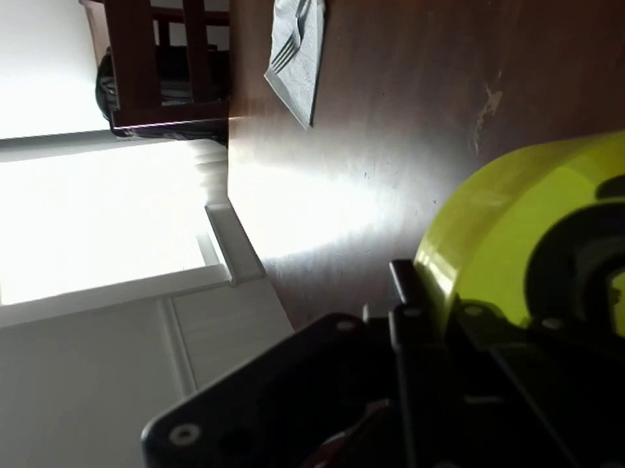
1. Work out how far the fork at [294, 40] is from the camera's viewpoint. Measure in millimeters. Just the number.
584
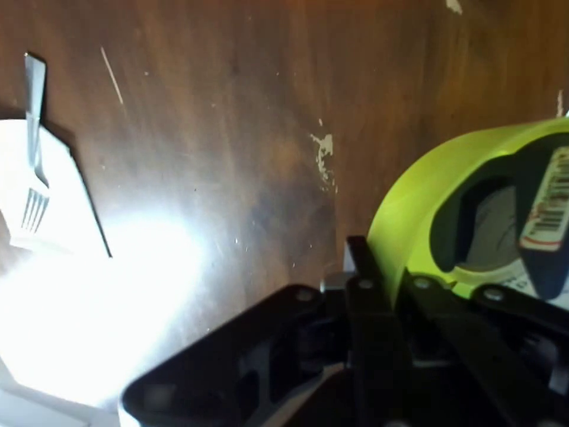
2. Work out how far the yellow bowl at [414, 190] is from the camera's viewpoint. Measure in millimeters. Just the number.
143
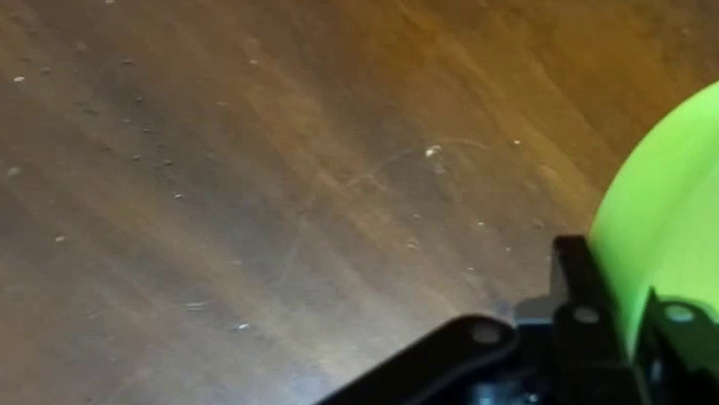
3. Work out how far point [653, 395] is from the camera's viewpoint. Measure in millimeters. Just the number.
120
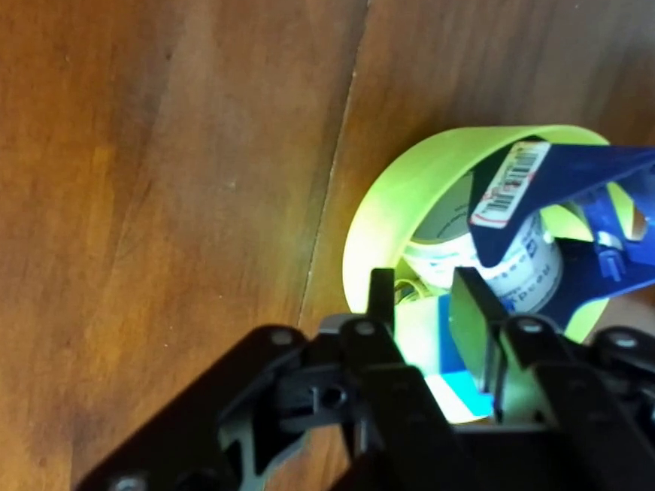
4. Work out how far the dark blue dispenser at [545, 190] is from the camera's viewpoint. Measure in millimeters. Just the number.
170
